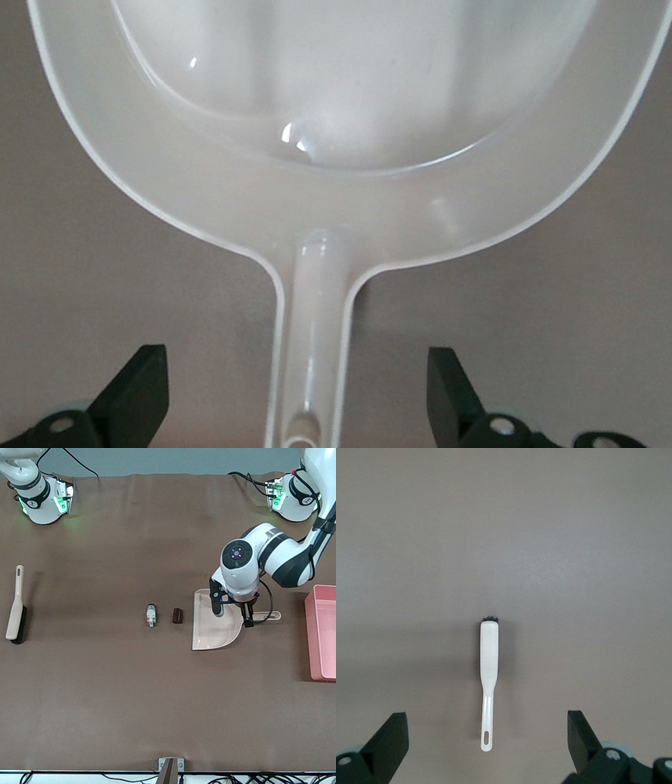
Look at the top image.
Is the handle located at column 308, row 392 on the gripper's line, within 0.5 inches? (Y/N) N.
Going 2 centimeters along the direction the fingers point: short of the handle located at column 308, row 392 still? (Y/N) Y.
